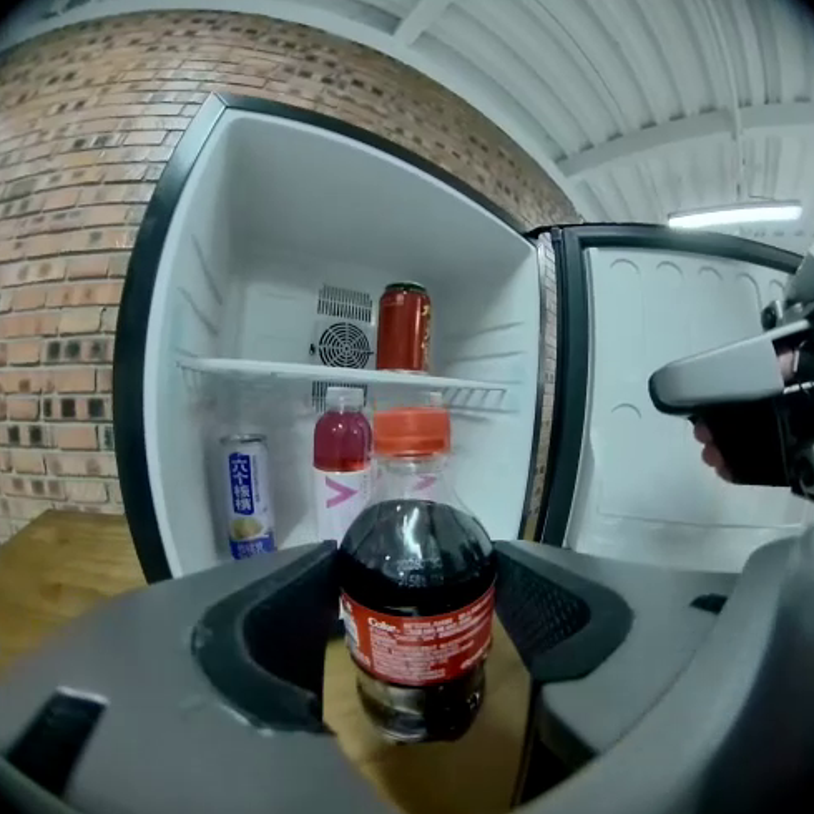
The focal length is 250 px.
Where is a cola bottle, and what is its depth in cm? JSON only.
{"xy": [416, 620], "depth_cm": 8.1}
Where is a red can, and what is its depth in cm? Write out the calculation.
Pixel: (406, 326)
Endpoints: (377, 325), (430, 328)
Size in pixels = sqrt((430 - 377)^2 + (328 - 325)^2) = 53 px
True size ≈ 6.3 cm
Distance = focal length * true size / size in pixels = 250 * 6.3 / 53 = 29.7 cm
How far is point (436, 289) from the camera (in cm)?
41.5
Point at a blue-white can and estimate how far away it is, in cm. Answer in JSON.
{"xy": [250, 492], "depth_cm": 21.3}
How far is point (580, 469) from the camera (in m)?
0.263
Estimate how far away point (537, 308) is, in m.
0.289
